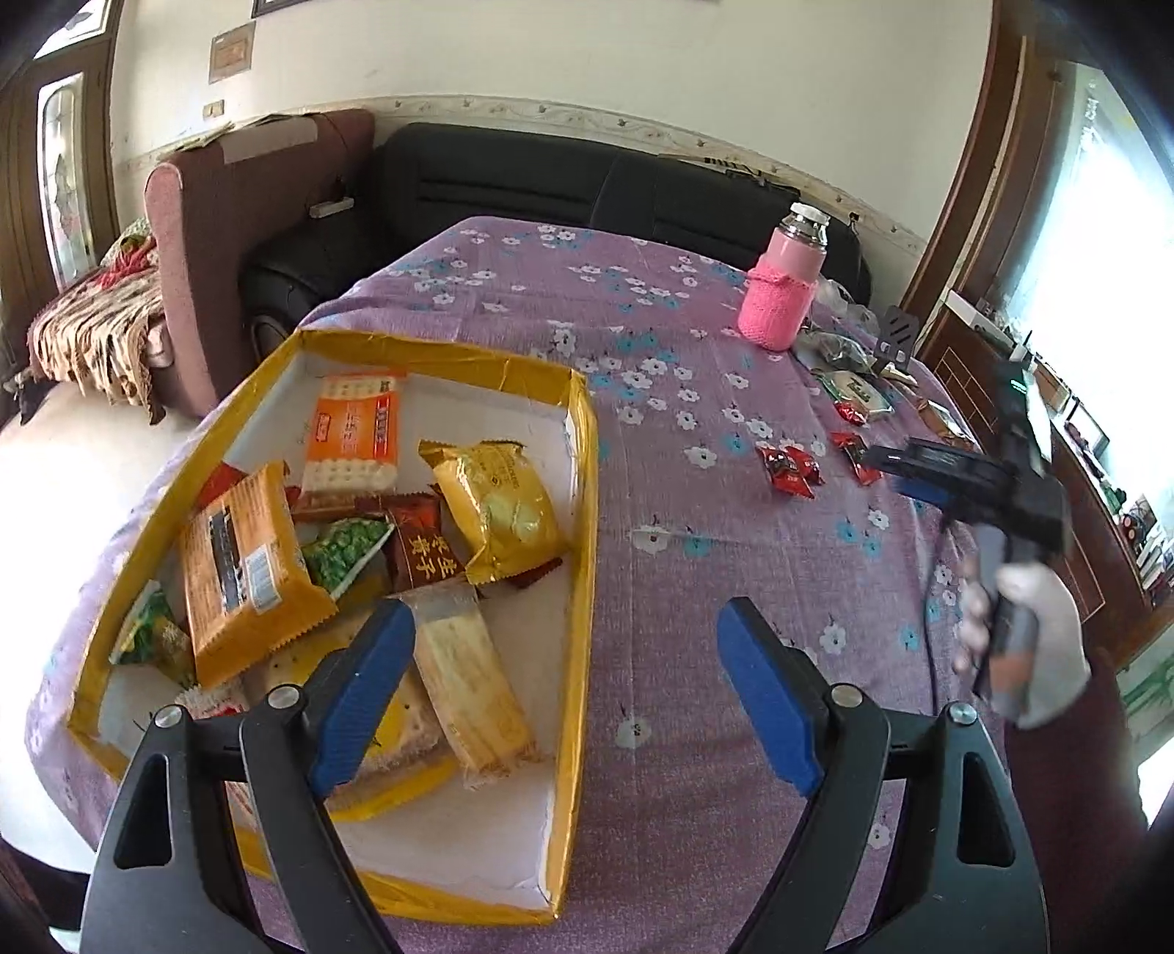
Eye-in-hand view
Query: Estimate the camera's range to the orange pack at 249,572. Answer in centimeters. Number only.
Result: 15.8
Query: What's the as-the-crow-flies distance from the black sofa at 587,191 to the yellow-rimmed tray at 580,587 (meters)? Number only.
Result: 1.477
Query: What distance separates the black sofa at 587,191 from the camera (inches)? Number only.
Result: 50.6
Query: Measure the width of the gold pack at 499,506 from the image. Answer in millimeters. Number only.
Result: 51
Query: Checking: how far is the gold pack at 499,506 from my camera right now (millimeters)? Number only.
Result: 218
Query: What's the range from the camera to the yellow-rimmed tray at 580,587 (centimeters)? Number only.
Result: 21.5
